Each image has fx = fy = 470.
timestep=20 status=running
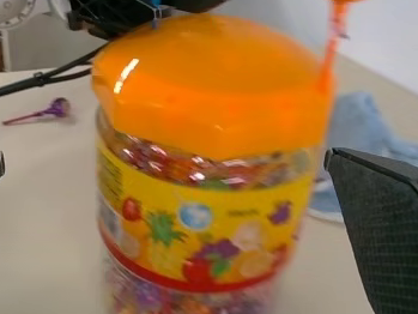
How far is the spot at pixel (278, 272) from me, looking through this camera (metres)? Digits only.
0.315

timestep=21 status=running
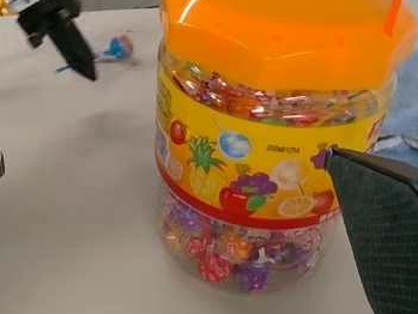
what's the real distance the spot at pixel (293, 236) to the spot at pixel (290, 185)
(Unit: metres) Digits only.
0.052

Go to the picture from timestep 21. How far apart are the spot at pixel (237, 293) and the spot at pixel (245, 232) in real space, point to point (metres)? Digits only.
0.067

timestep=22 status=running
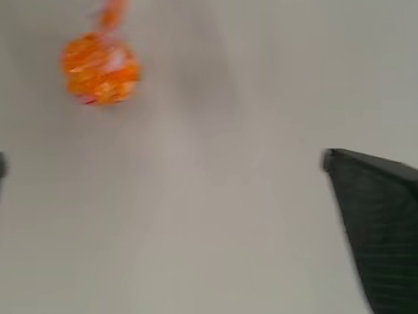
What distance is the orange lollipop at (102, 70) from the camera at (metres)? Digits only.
0.171

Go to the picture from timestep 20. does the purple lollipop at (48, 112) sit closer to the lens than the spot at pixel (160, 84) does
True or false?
false

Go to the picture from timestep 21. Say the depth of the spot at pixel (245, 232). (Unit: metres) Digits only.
0.292

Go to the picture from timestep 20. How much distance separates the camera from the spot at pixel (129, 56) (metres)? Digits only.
0.261

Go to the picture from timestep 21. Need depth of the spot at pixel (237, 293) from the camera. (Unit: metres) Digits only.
0.338

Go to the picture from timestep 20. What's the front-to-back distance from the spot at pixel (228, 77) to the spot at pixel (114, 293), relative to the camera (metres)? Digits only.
0.083

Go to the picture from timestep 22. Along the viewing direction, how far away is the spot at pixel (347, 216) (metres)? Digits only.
0.098

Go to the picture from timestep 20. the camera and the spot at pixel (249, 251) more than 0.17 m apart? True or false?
true

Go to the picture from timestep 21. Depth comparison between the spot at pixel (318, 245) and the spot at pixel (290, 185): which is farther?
spot at pixel (318, 245)

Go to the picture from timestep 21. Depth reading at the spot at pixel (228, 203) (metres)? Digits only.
0.279

